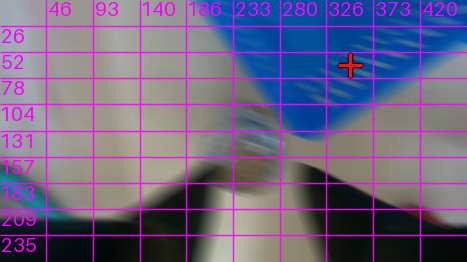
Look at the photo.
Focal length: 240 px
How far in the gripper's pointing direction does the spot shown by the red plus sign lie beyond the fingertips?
3.2 cm
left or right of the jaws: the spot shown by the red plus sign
right
